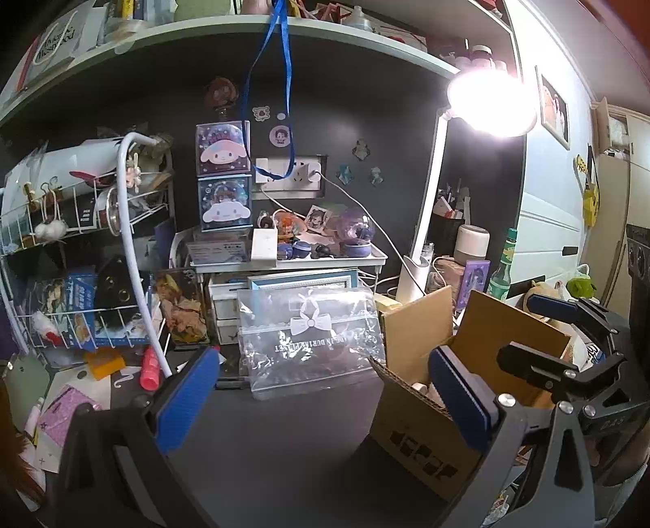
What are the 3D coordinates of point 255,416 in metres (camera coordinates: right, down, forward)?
(-0.094, 0.194, 0.291)

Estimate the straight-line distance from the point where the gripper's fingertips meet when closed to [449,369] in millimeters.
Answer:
67

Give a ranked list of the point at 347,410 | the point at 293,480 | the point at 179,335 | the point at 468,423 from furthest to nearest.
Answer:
1. the point at 179,335
2. the point at 347,410
3. the point at 293,480
4. the point at 468,423

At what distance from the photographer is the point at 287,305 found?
1.246 ft

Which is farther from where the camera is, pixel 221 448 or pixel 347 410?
pixel 347 410

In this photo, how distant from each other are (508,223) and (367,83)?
0.49 metres

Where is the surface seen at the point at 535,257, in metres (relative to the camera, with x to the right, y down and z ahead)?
(0.871, -0.072, 0.752)

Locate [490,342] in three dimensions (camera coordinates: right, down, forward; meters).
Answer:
(0.208, 0.084, 0.253)

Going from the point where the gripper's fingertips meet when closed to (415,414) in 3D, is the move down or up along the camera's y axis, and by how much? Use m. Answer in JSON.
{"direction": "down", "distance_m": 0.094}

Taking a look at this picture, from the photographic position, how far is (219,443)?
242 millimetres

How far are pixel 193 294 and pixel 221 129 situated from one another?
0.887 ft

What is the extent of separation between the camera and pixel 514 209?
46.9cm

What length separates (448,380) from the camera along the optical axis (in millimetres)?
87

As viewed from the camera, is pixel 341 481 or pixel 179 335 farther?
pixel 179 335

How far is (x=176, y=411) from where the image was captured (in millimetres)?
66

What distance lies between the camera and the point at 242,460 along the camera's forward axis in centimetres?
22.5

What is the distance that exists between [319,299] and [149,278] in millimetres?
273

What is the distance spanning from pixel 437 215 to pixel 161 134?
67.8 centimetres

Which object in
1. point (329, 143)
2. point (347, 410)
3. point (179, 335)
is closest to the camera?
point (347, 410)

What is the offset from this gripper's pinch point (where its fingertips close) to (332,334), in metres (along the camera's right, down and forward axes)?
(0.013, 0.059, 0.252)

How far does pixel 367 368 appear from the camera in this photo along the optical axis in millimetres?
376

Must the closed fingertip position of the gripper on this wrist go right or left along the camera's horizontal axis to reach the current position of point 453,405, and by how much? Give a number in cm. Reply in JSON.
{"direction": "right", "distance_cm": 5.2}

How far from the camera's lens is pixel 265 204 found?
520 millimetres

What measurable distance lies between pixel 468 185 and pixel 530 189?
36.1cm

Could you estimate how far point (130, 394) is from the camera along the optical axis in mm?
272

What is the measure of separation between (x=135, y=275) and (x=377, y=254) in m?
0.40

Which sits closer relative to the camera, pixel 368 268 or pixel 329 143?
pixel 329 143
